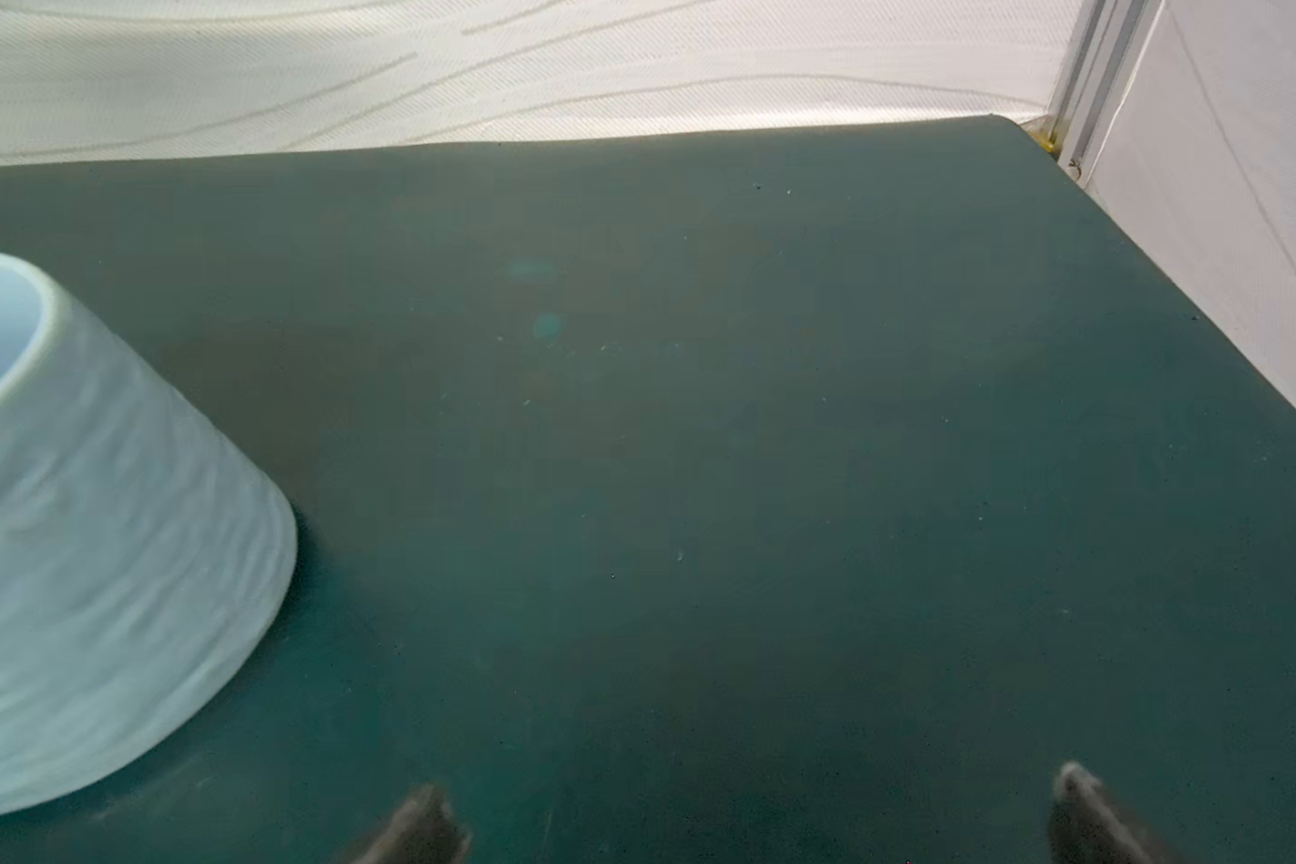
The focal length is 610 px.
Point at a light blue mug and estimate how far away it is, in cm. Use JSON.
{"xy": [41, 540], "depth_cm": 12.8}
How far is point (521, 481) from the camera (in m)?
0.223
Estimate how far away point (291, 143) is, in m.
0.382
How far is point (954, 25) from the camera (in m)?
0.390
